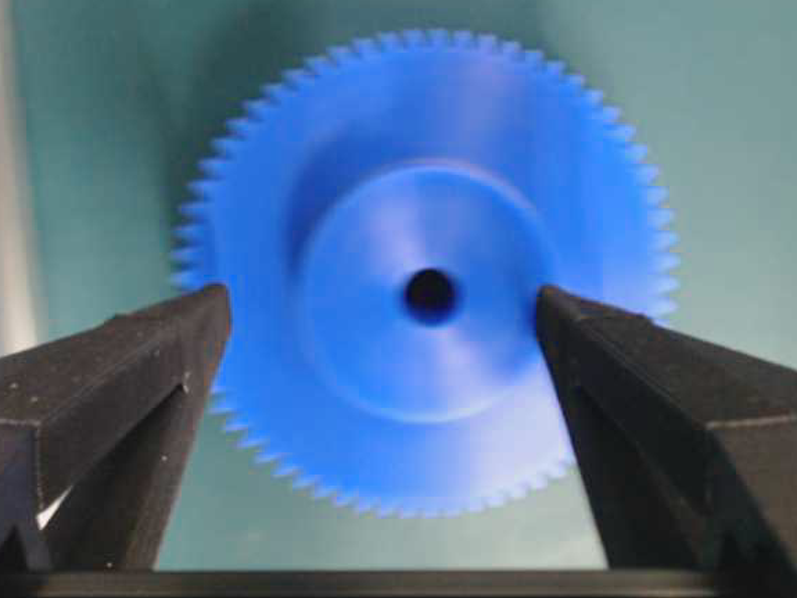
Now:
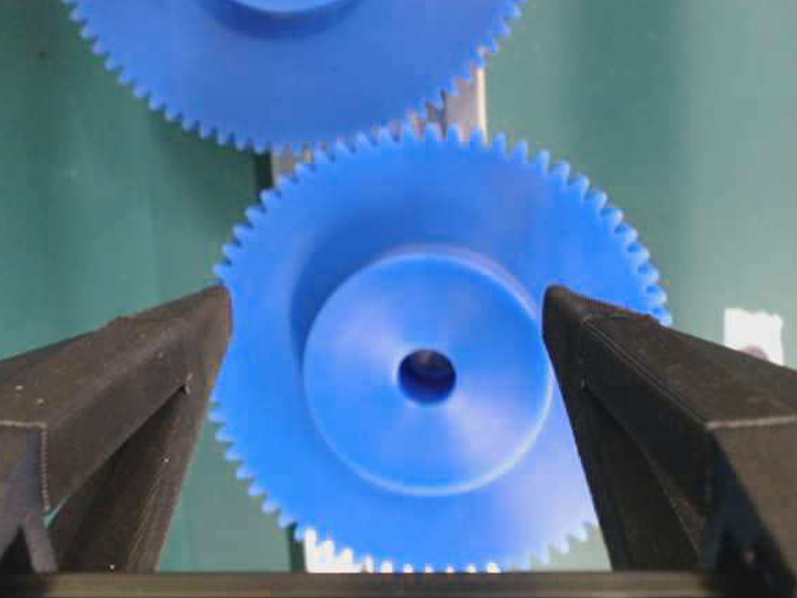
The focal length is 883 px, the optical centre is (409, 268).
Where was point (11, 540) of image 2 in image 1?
on the gripper
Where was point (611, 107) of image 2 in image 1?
out of view
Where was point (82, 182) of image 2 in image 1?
out of view
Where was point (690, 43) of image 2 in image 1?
out of view
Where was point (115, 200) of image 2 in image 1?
out of view
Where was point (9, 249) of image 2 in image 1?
out of view
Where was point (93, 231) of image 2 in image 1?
out of view
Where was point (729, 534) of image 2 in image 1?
on the gripper
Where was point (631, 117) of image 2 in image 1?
out of view
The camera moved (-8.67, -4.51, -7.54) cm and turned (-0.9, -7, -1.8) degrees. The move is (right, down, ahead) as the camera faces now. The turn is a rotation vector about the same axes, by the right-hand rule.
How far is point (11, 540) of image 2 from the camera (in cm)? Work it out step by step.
Match in image 1: it moves with the camera, so can't triangulate
Estimated depth ≈ 9.4 cm
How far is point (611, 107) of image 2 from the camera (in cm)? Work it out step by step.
Match in image 1: out of view, so can't triangulate
Estimated depth ≈ 26.4 cm
